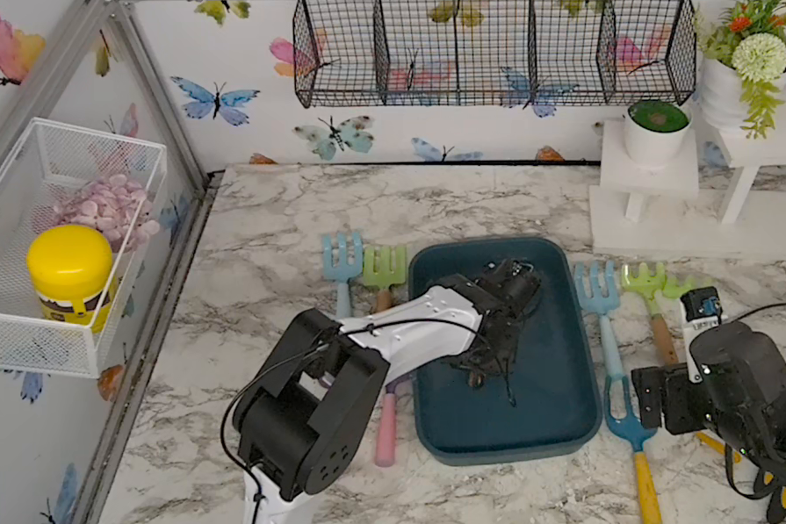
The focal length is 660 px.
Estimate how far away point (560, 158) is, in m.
1.289
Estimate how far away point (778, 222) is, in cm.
114.3
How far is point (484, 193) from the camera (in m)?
1.211
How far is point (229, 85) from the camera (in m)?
1.118
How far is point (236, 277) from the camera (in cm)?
109.6
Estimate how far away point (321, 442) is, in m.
0.519
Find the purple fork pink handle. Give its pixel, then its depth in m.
(385, 428), 0.912 m
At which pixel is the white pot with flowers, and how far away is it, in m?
(750, 46), 0.836 m
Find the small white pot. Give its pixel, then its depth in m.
(654, 132), 0.963 m
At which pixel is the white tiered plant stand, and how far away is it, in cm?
(783, 191), 122.1 cm
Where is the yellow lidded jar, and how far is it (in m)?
(71, 264), 0.638 m
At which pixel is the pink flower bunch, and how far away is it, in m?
(118, 207), 0.705 m
